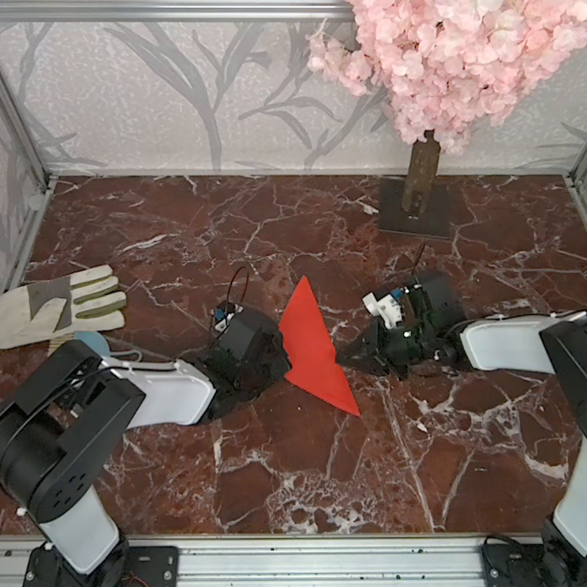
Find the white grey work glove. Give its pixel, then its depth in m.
(90, 300), 1.019 m
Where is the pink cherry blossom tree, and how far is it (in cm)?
(466, 4), 61.0 cm
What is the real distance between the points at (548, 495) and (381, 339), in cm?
32.4
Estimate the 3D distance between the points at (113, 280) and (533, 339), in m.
0.736
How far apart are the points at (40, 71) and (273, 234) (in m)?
0.545
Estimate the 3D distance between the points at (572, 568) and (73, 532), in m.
0.560
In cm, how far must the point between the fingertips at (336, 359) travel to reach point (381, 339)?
10.3
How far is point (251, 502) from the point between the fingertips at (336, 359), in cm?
24.8
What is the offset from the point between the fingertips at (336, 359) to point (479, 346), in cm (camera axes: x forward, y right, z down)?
-22.7, 15.7, -7.1
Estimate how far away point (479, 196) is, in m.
1.200
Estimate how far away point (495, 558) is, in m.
0.759
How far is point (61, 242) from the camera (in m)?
1.118
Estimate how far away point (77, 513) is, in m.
0.555
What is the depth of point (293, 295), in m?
1.029
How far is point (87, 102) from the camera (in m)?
1.135
